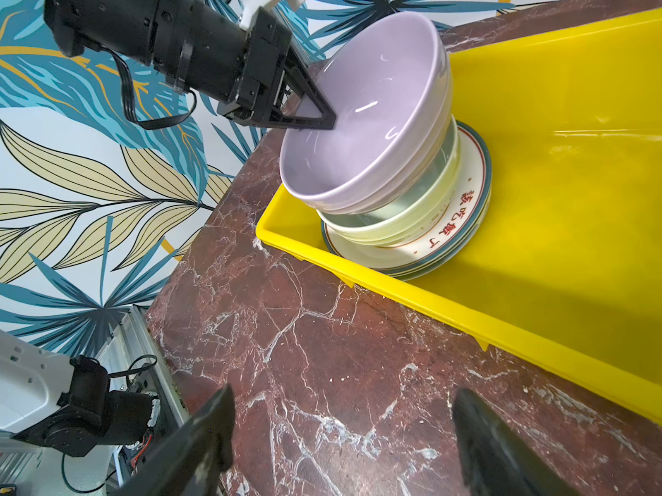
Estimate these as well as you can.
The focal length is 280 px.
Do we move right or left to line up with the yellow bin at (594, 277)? right
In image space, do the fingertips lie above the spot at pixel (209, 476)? yes
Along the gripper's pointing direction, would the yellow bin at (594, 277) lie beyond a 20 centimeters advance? no
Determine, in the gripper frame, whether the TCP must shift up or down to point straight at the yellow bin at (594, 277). down
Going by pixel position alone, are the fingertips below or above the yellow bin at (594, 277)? below
